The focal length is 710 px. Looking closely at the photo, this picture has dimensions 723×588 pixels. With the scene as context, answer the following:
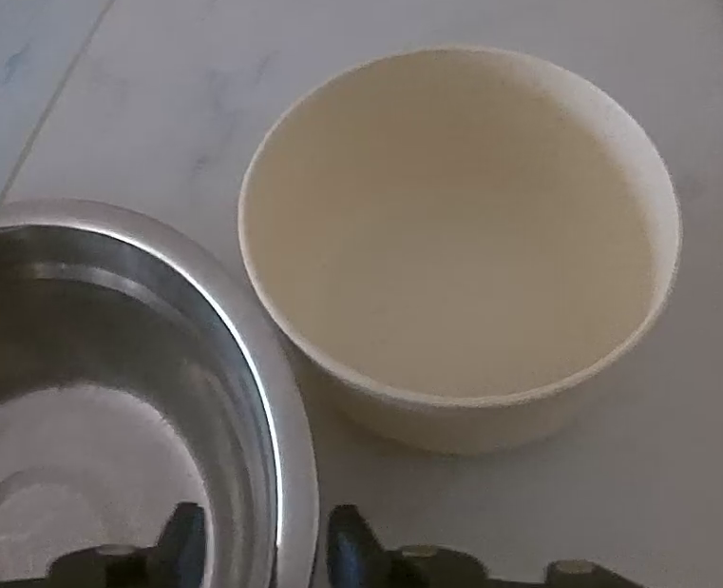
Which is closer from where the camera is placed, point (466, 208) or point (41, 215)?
point (41, 215)

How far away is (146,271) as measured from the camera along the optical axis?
0.185 m

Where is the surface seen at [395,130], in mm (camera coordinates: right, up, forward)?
(11, 49, 210)

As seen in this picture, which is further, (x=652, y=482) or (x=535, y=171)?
(x=535, y=171)

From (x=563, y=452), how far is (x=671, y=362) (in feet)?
0.154

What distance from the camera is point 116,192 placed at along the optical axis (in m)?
0.268

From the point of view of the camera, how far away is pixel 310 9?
0.314 meters

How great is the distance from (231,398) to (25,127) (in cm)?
20.5

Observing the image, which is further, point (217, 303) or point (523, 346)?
point (523, 346)

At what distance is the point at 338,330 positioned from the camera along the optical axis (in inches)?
8.78

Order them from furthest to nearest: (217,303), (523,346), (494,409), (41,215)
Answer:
(523,346) > (41,215) > (217,303) > (494,409)

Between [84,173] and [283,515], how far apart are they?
19.7cm

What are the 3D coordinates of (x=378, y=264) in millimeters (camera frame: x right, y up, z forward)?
(6, 10, 232)

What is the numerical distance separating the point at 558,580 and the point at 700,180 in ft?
0.660

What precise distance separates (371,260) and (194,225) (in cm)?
7.0

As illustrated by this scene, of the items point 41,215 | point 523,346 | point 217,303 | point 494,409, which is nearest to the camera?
point 494,409

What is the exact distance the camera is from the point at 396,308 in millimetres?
226

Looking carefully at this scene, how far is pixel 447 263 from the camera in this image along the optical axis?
23.0cm

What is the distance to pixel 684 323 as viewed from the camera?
8.35 inches

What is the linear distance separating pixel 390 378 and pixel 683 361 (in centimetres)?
9.3

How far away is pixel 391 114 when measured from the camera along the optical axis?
20.7 centimetres

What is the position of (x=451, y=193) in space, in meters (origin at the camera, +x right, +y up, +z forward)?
(0.029, 0.032, 0.221)

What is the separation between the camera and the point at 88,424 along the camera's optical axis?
0.215 m
